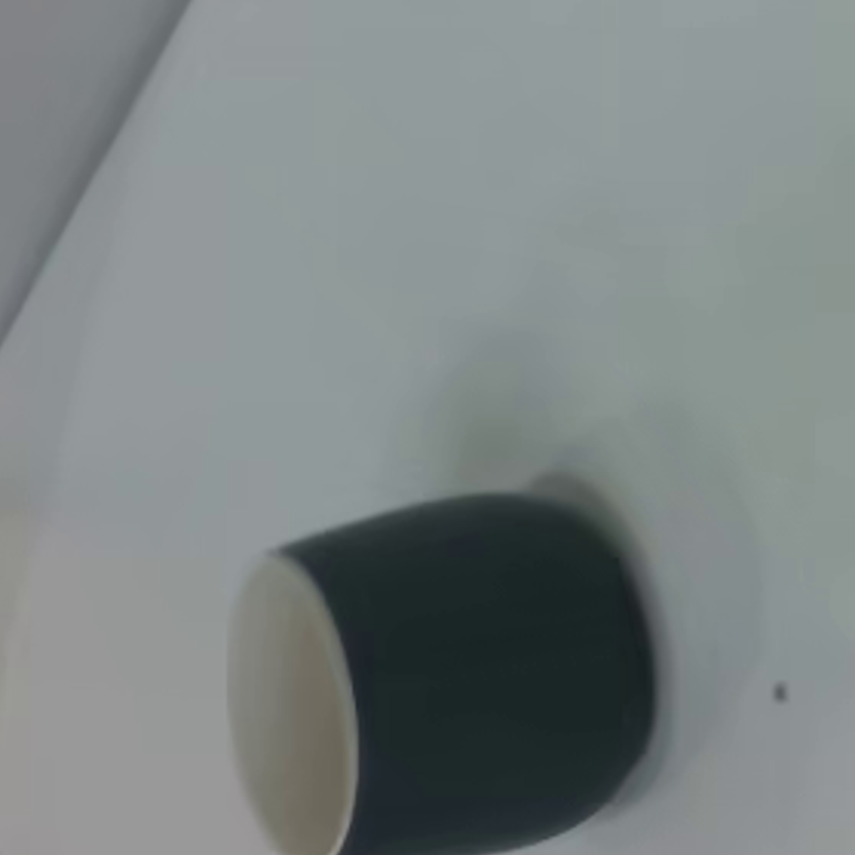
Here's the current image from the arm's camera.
Input: I'm curious how wide the cup @ (445, 657) is. Tell me briefly.
Output: About 4.3 inches.
Input: Along the viewing direction, how far away is the cup @ (445, 657)? Tell me briefly.
Output: The camera is 17.3 inches from the cup @ (445, 657).
